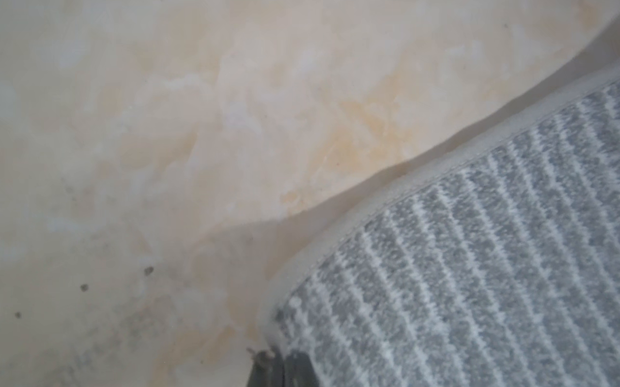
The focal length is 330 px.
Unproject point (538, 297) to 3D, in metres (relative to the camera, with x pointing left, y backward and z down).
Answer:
(-0.083, -0.137, 0.035)

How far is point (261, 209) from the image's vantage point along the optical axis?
12.1 cm

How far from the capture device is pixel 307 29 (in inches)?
5.17

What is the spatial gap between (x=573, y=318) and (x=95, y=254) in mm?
175

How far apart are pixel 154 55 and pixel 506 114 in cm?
14.8

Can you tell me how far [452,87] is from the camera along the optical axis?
0.145m

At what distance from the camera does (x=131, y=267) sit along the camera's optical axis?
0.358 feet

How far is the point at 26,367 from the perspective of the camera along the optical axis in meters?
0.098

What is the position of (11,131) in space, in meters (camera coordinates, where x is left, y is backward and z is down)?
(0.107, -0.102, -0.021)

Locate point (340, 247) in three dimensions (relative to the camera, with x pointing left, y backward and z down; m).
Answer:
(-0.009, -0.115, 0.017)

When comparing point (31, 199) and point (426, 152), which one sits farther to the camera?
point (426, 152)

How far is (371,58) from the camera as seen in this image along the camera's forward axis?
5.40 inches

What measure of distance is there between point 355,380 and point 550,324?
0.077m

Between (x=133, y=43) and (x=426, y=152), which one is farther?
(x=426, y=152)

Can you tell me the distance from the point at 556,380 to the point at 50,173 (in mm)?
195

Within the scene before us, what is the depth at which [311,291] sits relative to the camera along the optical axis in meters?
0.110

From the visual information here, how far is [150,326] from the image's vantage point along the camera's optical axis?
4.30 inches

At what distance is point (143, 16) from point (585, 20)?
7.75 inches

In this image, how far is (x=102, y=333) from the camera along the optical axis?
0.345 ft

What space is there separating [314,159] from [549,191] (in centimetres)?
9.2
